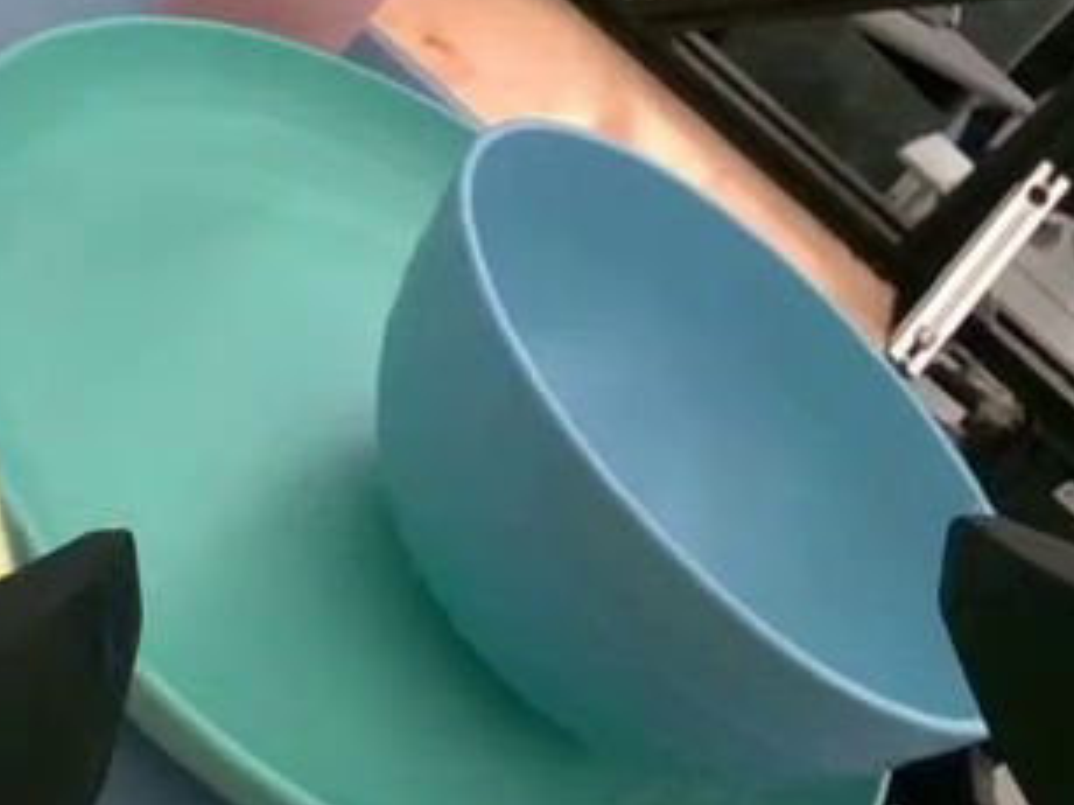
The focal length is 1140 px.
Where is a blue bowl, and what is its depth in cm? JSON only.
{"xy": [662, 477], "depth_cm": 29.4}
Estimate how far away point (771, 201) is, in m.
0.647
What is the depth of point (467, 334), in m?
0.193
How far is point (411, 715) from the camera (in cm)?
22.6
